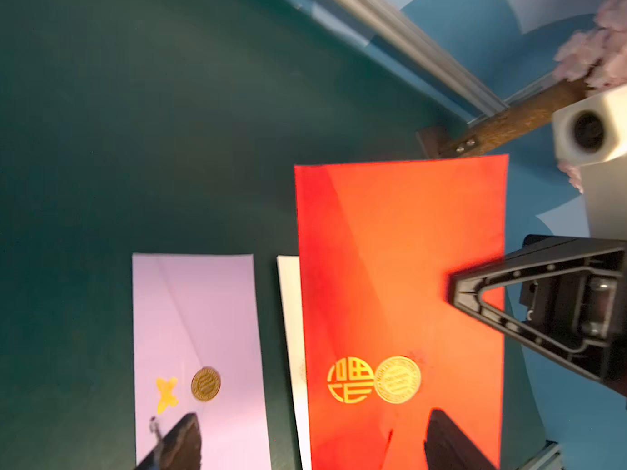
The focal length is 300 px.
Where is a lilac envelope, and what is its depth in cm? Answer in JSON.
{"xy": [196, 325], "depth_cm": 27.4}
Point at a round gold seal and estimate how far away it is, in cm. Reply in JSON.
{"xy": [396, 374], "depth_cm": 15.4}
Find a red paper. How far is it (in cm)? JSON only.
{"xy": [396, 225], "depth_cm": 14.7}
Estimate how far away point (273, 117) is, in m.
0.387
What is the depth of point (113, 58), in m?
0.286
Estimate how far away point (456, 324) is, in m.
0.154
